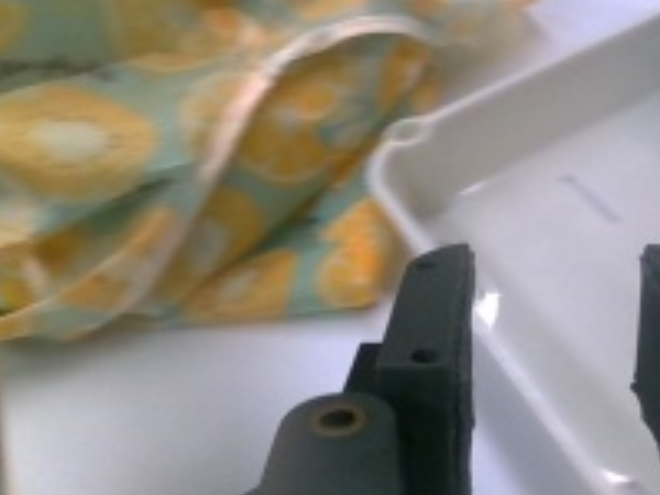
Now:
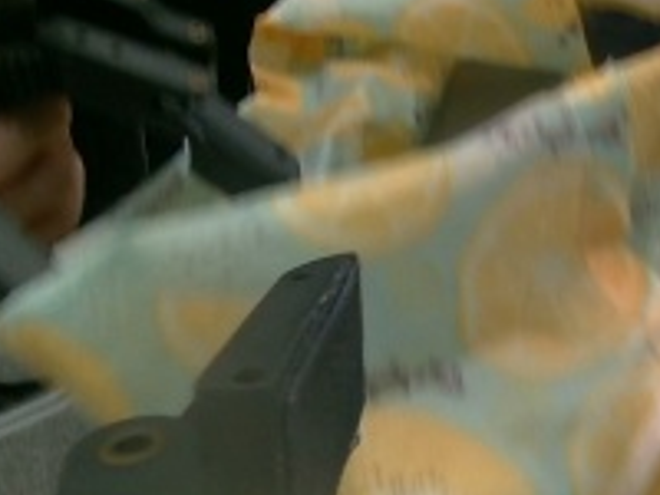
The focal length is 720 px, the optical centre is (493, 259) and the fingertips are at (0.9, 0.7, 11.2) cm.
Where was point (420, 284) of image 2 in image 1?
[70, 1]
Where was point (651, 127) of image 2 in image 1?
out of view
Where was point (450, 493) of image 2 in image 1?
[96, 124]
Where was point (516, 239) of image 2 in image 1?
out of view
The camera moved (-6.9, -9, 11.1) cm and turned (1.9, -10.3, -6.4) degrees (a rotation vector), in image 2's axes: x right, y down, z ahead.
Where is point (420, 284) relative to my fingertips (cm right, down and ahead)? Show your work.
Same point in image 1: (70, 1)
Lens distortion: small
With the camera's turn undone = (70, 1) rotated by (-1.9, 10.3, 6.4) degrees = (259, 12)
Disparity in y = 12 - 284 = -272 px
Pixels from centre = 12 - 259 = -247 px
Depth = (focal length × move down - pixels from centre × move ahead) / disparity = (720 × (-9) - (-247) × 11.1) / (-272) = (-6480 - (-2741.7)) / (-272) = -3738.3 / (-272) = 13.7 cm
Right of the camera = (x - centre x) × depth / focal length = (420 - 493) × 13.7 / 720 = -1.4 cm
Down from the camera = (y - centre y) × depth / focal length = (284 - 259) × 13.7 / 720 = 0.5 cm
Offset = (right, down, depth) - fingertips = (-1.4, 0.5, 13.7) - (0.9, 0.7, 11.2) = (-2.3, -0.2, 2.5) cm
Between the fingers? no
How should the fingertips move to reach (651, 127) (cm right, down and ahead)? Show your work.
Same point in image 1: out of view, so can't triangulate
Depth ≈ 16.3 cm
Right of the camera = (x - centre x) × depth / focal length = (651 - 493) × 16.3 / 720 = 3.6 cm
Down from the camera = (y - centre y) × depth / focal length = (127 - 259) × 16.3 / 720 = -3.0 cm
Offset = (right, down, depth) - fingertips = (3.6, -3.0, 16.3) - (0.9, 0.7, 11.2) = (2.7, -3.7, 5.1) cm
Between the fingers? no
